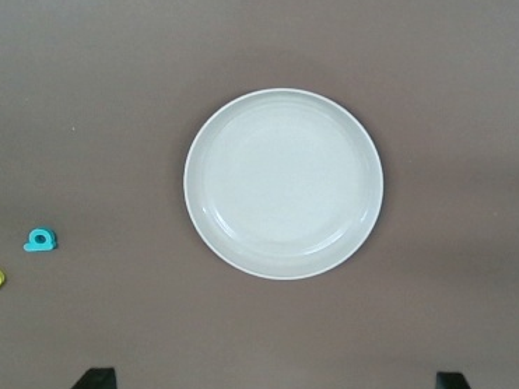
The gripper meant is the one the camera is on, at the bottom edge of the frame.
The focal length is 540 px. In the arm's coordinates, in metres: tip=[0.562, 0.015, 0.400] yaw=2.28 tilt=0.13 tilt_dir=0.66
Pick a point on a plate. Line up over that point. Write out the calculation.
Plate: pixel (283, 167)
Where the gripper would land: (304, 150)
Offset right in the image ≈ -0.022 m
Offset up in the image ≈ -0.018 m
Image right, in the arm's axes = (cos(yaw), sin(yaw)) = (cos(2.28), sin(2.28)) = (-0.651, 0.759)
Image up, in the arm's axes = (-sin(yaw), cos(yaw)) = (-0.759, -0.651)
Move = offset right × image right + offset up × image up = -0.022 × (-0.651, 0.759) + (-0.018) × (-0.759, -0.651) = (0.028, -0.005) m
Target = tip + move = (0.562, 0.015) + (0.028, -0.005) = (0.590, 0.010) m
Length of the move = √(0.028² + (-0.005)²) = 0.028 m
Lined up to begin with (within 0.02 m)? 0.028 ≥ 0.02, so no
